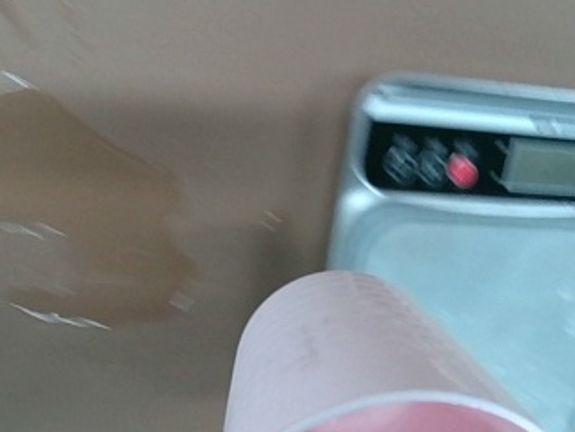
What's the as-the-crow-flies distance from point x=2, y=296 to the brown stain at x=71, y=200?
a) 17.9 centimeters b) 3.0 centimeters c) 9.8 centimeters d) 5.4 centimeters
d)
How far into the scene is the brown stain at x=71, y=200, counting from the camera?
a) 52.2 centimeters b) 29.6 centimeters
b)
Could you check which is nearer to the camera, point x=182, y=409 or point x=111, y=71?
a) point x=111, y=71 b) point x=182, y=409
a)
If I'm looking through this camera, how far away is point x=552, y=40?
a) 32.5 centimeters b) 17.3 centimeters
a)
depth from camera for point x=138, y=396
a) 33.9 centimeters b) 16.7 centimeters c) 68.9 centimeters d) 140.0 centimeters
a)
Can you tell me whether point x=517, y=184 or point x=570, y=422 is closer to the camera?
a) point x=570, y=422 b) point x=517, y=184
b)
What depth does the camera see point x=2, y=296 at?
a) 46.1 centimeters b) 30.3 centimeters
b)
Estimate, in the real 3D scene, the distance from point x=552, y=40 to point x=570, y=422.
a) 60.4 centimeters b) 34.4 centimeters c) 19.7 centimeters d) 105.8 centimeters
c)
